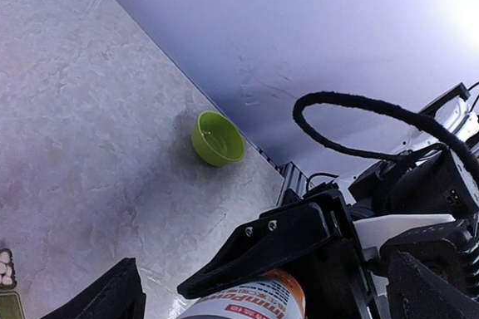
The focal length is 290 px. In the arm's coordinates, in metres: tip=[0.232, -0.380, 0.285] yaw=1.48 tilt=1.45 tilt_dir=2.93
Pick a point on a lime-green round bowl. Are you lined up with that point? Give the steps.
Lime-green round bowl: pixel (216, 154)
Spot straight below the gripper: (228, 291)
Gap right in the image ≈ 0.105 m, ignoring height (the point only appears left of the landing spot because of the viewpoint)
Gap up in the image ≈ 0.342 m
Image right, in the arm's axes = (cos(yaw), sin(yaw)) = (cos(1.48), sin(1.48)) = (0.091, 0.996)
Image up, in the arm's axes = (-sin(yaw), cos(yaw)) = (-0.996, 0.091)
Move = gap right × image right + gap up × image up = 0.105 × (0.091, 0.996) + 0.342 × (-0.996, 0.091) = (-0.331, 0.136) m
Target = tip + move = (0.232, -0.380) + (-0.331, 0.136) = (-0.099, -0.244) m
Distance to move = √((-0.331)² + 0.136²) = 0.358 m
Lined up (within 0.02 m)? 0.358 ≥ 0.02, so no
